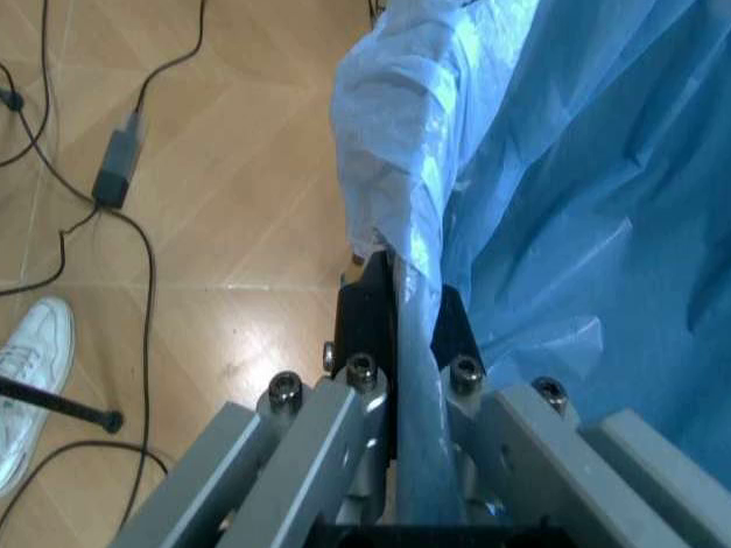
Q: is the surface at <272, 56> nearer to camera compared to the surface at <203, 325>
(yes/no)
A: no
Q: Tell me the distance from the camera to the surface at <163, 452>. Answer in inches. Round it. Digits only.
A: 29
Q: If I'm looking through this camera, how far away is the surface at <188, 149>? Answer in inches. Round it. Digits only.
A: 35
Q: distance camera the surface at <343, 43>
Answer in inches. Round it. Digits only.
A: 39
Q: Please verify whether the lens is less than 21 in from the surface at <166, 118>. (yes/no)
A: no
